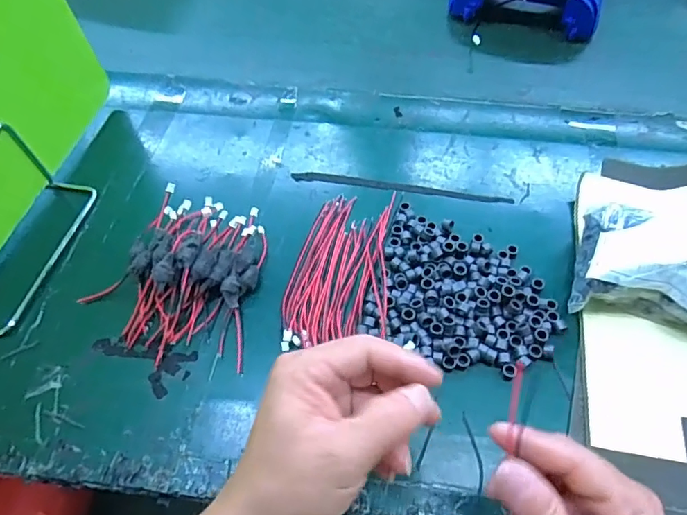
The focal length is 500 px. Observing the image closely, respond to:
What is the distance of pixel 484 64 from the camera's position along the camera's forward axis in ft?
1.823

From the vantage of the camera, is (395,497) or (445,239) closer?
(395,497)

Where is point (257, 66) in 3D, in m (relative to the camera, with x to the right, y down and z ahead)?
(-0.093, -0.210, 0.558)

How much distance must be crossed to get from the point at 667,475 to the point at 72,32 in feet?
1.924

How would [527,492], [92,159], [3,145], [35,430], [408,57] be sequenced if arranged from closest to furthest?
[527,492]
[35,430]
[3,145]
[92,159]
[408,57]

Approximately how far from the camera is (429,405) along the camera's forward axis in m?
0.243

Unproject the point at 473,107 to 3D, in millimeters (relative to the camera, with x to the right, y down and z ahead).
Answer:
(134, -154, 504)

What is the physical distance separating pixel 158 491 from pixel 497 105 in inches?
17.73

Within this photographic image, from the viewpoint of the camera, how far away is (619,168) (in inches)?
17.55

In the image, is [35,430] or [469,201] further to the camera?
[469,201]

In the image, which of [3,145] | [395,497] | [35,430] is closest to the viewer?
[395,497]

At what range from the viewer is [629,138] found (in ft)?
1.530

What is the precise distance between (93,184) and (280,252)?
0.193 m

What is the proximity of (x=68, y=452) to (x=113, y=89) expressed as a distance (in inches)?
13.96

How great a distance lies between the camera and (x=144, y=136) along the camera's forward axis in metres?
0.505

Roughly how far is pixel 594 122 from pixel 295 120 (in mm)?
297

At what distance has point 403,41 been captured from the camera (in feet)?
1.913

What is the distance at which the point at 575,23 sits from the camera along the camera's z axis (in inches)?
21.14

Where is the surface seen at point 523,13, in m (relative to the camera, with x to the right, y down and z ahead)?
(0.216, -0.292, 0.585)

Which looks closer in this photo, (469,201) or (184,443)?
(184,443)

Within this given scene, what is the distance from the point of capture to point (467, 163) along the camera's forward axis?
462mm

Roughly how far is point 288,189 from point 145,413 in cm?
21.7

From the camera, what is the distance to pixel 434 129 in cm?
49.1
